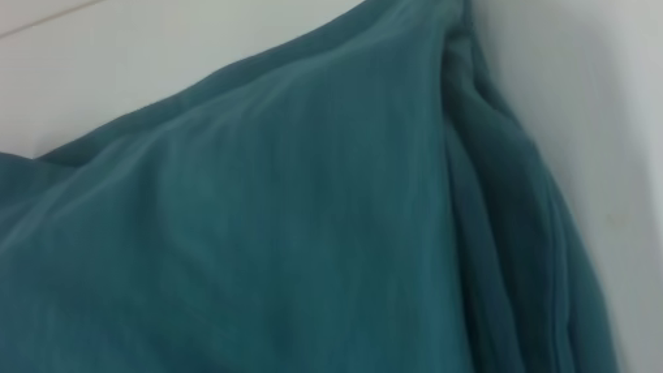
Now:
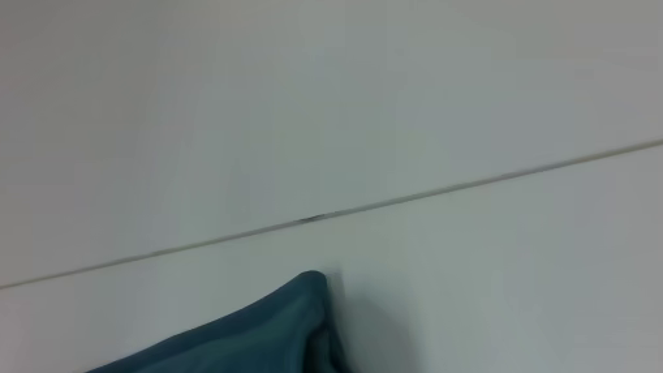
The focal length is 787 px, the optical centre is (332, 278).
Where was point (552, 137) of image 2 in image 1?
out of view
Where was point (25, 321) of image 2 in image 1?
[34, 74]
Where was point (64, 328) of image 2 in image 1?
[84, 77]
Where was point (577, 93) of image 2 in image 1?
out of view
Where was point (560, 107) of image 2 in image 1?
out of view
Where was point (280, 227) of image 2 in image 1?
out of view
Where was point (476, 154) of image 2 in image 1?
out of view
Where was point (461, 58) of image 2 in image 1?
out of view
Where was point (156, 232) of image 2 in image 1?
out of view
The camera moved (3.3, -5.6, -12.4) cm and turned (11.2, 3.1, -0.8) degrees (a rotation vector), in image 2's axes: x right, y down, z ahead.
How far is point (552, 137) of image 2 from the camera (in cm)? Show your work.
Match in image 1: out of view, so can't triangulate
Estimated depth ≈ 40.9 cm
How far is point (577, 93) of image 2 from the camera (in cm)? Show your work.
Match in image 1: out of view, so can't triangulate
Estimated depth ≈ 41.3 cm
